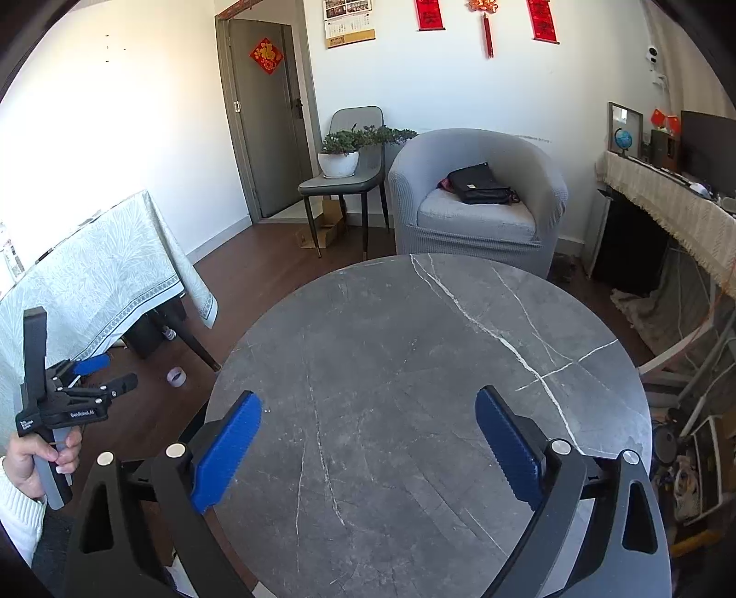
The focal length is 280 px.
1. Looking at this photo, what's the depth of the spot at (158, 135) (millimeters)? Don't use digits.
one thousand two hundred forty-nine millimetres
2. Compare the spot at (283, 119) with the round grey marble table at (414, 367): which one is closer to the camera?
the round grey marble table at (414, 367)
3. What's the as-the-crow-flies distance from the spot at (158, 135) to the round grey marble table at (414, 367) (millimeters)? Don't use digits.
two thousand one hundred sixty-five millimetres
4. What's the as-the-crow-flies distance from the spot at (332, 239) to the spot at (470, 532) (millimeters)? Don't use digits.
one thousand seven hundred fifty-one millimetres
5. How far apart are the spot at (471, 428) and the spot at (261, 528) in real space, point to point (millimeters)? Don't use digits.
one hundred ninety millimetres
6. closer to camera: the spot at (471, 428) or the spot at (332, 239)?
the spot at (471, 428)
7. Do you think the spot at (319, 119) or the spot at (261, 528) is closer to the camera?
the spot at (261, 528)
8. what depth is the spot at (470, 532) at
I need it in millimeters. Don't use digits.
one hundred forty-three millimetres
